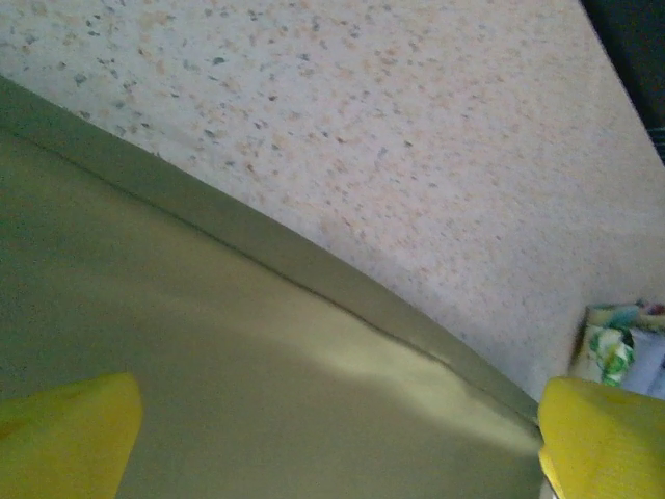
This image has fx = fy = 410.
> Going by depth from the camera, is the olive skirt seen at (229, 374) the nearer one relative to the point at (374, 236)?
yes
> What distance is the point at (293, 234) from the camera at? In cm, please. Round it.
around 17cm
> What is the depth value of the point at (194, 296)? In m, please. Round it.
around 0.15m
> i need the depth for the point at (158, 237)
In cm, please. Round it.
around 14cm
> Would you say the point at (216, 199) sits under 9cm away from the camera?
no
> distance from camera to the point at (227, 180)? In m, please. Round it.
around 0.15m
